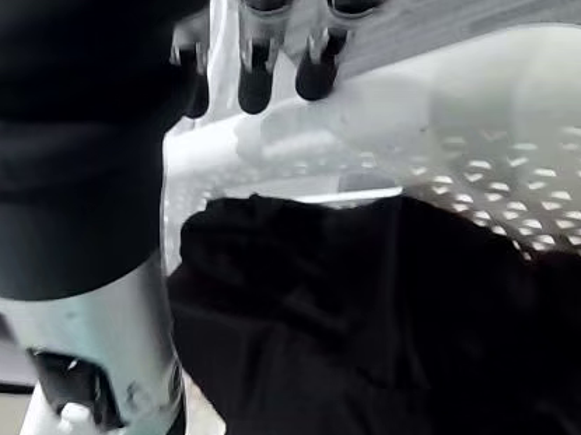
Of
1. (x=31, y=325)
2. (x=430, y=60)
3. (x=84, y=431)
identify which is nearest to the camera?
(x=31, y=325)

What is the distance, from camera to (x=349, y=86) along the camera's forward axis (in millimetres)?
165

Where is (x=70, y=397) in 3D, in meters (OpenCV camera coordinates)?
(-0.041, 0.034, 0.075)

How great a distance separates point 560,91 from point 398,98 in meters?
0.048

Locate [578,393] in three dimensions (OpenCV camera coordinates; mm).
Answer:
(113, 70, 189)

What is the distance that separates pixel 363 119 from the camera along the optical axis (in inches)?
6.54

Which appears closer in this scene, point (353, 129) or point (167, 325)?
point (167, 325)

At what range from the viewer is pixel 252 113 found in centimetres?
17.9

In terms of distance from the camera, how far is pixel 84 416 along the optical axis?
0.260 ft

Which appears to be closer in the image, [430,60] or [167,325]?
[167,325]

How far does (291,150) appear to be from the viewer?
0.187m

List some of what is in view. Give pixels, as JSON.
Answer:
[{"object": "black cloth", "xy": [392, 340]}]

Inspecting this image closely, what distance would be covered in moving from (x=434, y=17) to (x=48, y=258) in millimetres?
871

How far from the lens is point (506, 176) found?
7.63 inches

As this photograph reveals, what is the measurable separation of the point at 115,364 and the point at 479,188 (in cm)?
17.4

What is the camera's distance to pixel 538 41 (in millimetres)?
141

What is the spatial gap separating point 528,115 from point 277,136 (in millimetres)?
90

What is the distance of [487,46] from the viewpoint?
0.145 metres
